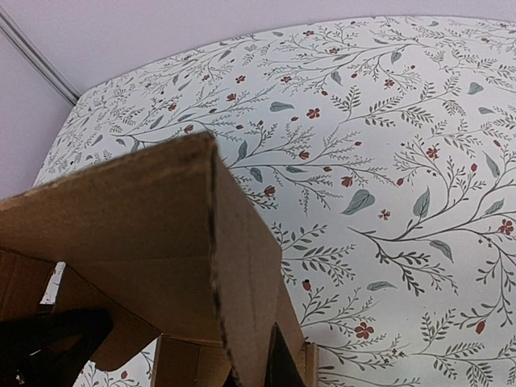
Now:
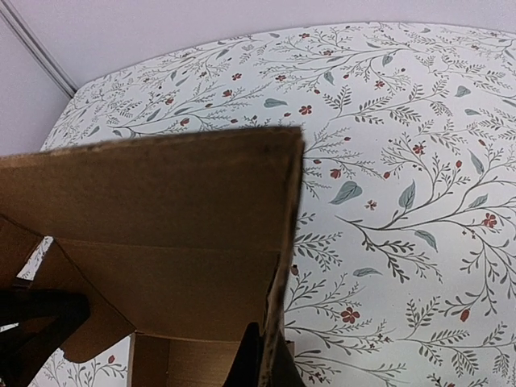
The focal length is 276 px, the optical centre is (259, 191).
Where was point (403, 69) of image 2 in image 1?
[413, 66]
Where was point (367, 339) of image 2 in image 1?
[381, 354]
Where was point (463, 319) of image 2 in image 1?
[478, 331]
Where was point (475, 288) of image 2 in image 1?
[491, 299]
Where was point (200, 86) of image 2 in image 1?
[203, 90]
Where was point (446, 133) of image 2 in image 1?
[460, 134]
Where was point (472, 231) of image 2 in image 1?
[489, 239]
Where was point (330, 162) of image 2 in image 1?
[340, 169]
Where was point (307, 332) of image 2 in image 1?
[320, 348]
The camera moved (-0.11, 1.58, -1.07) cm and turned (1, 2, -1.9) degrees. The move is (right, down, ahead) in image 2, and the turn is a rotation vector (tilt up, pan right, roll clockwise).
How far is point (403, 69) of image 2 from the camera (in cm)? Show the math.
In image 1: (413, 66)
Lens distortion: too large to triangulate
Depth ≈ 32.0 cm
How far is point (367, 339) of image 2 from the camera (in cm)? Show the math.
In image 1: (381, 354)
Lens distortion: too large to triangulate
Depth ≈ 18.6 cm
